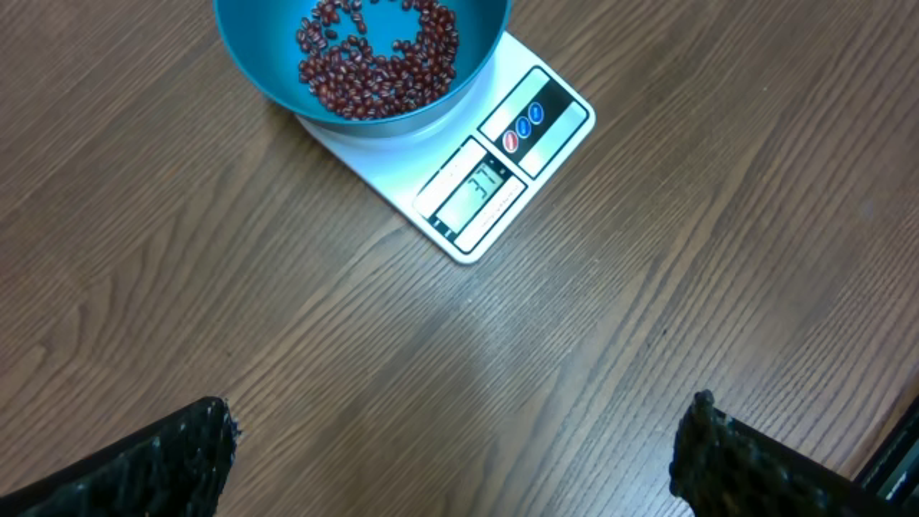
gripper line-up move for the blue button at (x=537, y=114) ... right 56 mm, up 18 mm
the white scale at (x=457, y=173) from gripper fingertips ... 254 mm
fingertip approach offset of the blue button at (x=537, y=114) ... 281 mm
